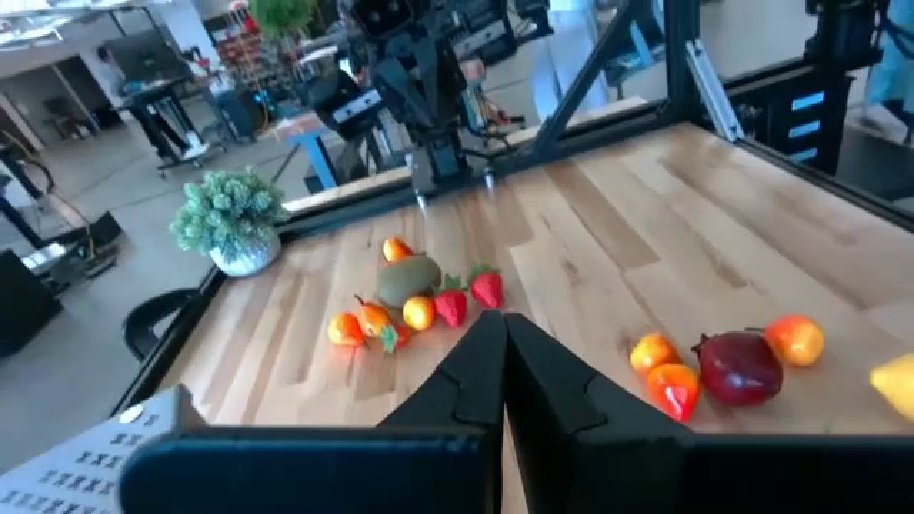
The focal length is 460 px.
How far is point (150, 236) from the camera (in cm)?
398.4
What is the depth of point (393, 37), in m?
0.402
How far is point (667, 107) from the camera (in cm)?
68.7
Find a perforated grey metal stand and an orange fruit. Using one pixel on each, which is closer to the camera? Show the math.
Perforated grey metal stand: at (64, 483), depth ~ 21.5 cm
Orange fruit: at (654, 351), depth ~ 32.5 cm
Comparison: 21.5 < 32.5
Answer: perforated grey metal stand
